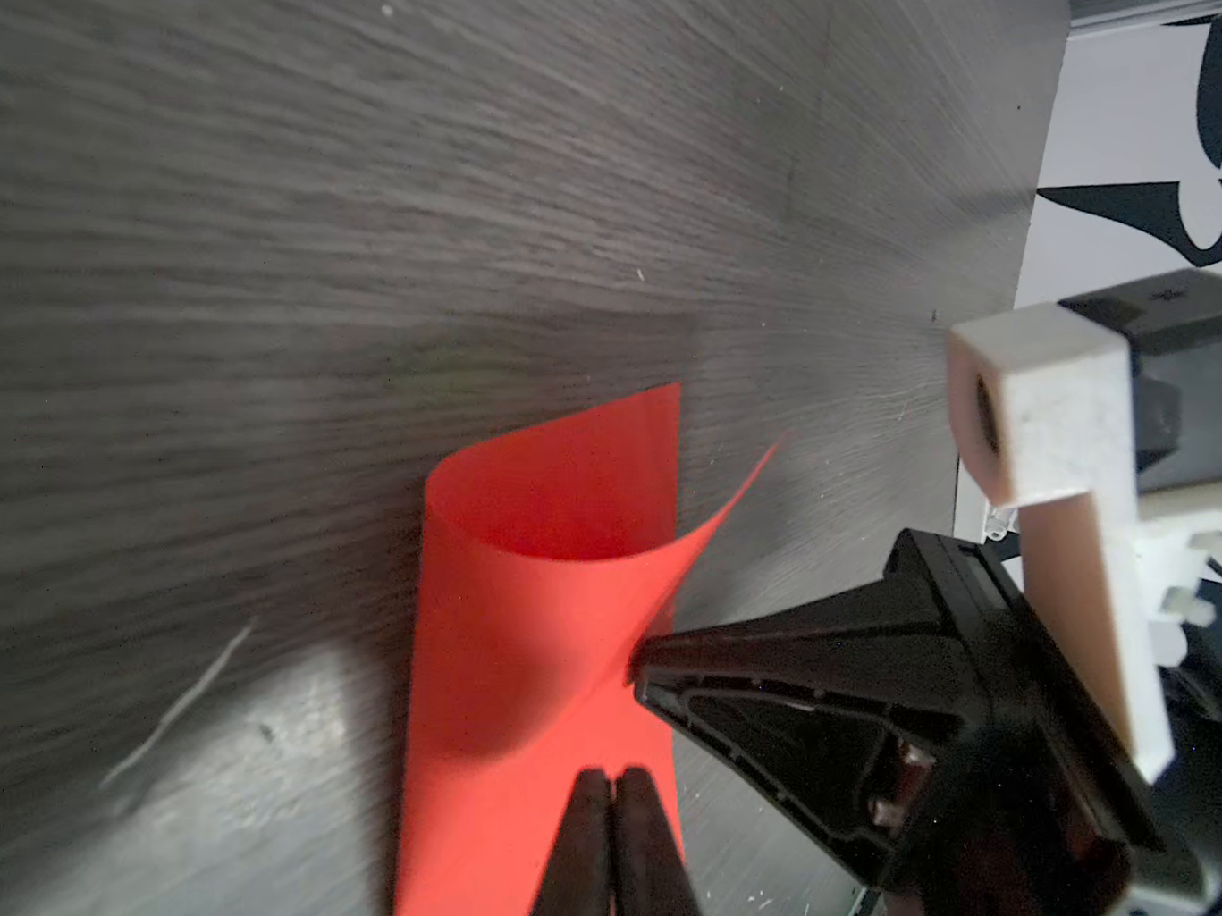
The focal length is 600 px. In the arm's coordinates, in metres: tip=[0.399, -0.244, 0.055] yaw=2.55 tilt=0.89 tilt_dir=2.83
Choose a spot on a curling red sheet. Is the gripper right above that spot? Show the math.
Curling red sheet: pixel (525, 716)
Spot straight below the gripper: (466, 721)
Error right in the image ≈ 0.015 m
Error up in the image ≈ -0.006 m
Image right, in the arm's axes = (cos(yaw), sin(yaw)) = (cos(2.55), sin(2.55)) = (-0.830, 0.558)
Image up, in the arm's axes = (-sin(yaw), cos(yaw)) = (-0.558, -0.830)
Move = error right × image right + error up × image up = 0.015 × (-0.830, 0.558) + (-0.006) × (-0.558, -0.830) = (-0.009, 0.013) m
New position = tip + move = (0.399, -0.244) + (-0.009, 0.013) = (0.390, -0.231) m
Length of the move = √((-0.009)² + 0.013²) = 0.016 m
Lined up (within 0.02 m)? 0.016 < 0.02, so yes
